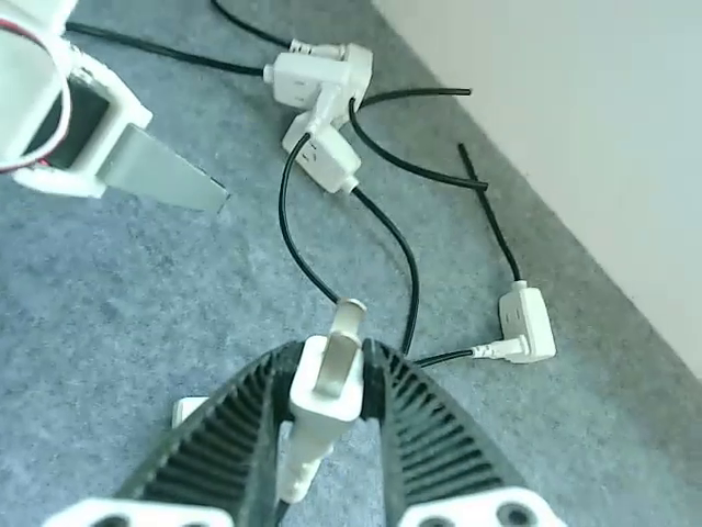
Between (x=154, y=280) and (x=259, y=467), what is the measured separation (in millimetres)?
194

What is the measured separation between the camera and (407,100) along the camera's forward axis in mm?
412

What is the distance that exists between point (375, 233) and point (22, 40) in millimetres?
225

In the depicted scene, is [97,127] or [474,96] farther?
[474,96]

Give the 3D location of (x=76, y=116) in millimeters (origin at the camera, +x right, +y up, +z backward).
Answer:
(-94, 48, -161)

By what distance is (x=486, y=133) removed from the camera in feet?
1.457

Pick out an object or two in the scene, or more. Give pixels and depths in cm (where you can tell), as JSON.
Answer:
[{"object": "white two-prong plug", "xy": [326, 387], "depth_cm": 10.9}, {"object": "black cord", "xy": [282, 219]}]

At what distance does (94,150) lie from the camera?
170mm

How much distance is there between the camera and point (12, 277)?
22.6 centimetres

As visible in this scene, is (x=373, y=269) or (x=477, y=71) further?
(x=477, y=71)

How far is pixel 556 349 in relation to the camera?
0.378 metres

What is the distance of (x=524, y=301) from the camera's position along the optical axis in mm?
341

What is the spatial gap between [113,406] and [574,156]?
0.374 meters

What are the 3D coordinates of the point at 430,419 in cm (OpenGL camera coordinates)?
(1.3, -3.0, -9.7)

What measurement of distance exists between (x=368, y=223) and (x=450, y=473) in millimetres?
262

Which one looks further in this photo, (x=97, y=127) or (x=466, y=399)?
(x=466, y=399)

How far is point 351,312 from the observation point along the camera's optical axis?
4.65 inches

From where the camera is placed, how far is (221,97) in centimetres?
32.2
